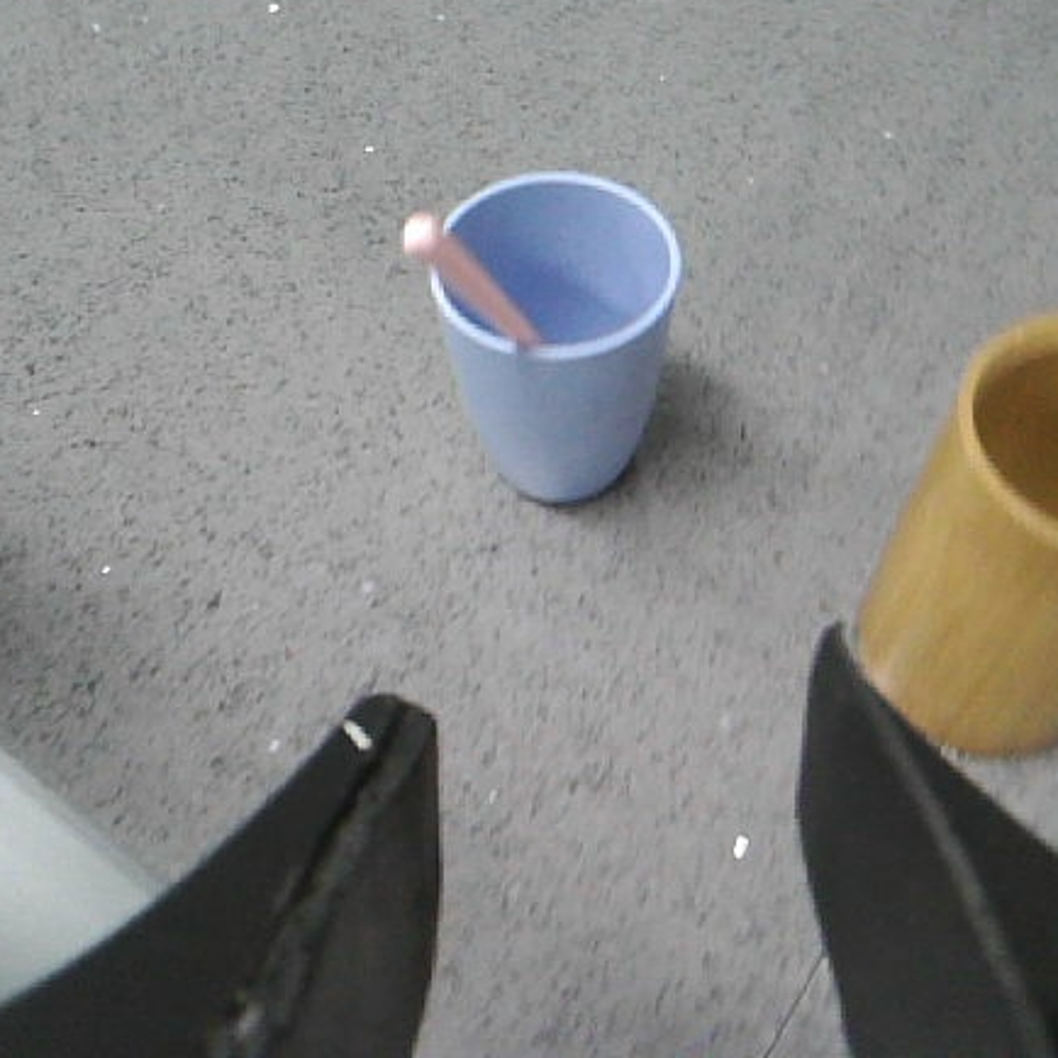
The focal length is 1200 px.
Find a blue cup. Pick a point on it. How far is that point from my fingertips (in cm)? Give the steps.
Where the fingertips would meet: at (620, 774), depth ≈ 11.7 cm
Blue cup: at (578, 247), depth ≈ 41.5 cm
Ahead = object depth − fingertip depth = 41.5 − 11.7 = 29.8 cm
Right of the fingertips ≈ -0.7 cm
Down from the fingertips ≈ -10.0 cm
Straight-line distance = √(ahead² + right² + down²) = √(29.8² + (-0.7)² + (-10.0)²) = 31.4 cm
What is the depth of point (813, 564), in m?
0.435
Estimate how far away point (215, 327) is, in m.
0.496
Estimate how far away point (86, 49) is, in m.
0.599
